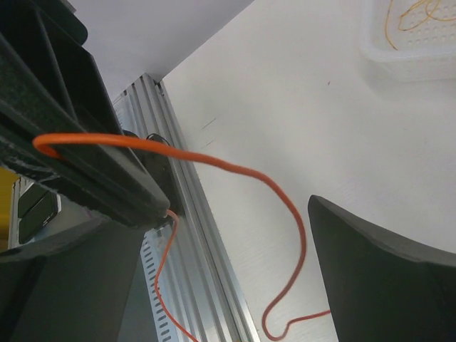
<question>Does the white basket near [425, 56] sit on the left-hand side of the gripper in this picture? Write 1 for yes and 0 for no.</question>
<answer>0</answer>
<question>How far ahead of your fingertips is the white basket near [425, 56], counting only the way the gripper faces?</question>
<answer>7.6 in</answer>
